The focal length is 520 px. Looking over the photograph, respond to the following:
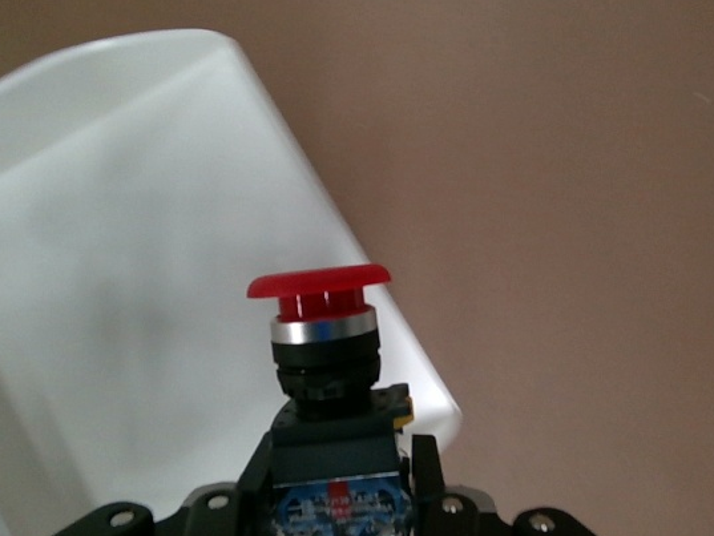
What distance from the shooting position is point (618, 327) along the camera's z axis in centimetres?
42.2

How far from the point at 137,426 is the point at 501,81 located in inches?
15.16

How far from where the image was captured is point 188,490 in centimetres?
28.9

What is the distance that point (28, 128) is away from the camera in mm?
300

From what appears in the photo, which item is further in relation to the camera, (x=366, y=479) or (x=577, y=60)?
(x=577, y=60)

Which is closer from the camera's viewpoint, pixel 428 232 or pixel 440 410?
pixel 440 410

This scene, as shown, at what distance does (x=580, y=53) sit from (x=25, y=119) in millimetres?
422

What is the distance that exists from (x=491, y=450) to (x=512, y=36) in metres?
0.357

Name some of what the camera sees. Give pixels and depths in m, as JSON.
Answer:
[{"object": "button", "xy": [325, 354], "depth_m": 0.136}]

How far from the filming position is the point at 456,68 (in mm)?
446

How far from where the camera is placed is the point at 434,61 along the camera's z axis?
0.448 metres

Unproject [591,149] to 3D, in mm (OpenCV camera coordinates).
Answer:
(203, -103, 436)

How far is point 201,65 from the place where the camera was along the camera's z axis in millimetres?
315

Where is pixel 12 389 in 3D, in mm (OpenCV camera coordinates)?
(-193, 68, 296)

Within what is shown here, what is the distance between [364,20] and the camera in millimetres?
453

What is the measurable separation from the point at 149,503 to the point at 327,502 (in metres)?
0.203

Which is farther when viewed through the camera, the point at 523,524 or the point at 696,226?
the point at 696,226

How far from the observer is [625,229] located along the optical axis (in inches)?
16.89
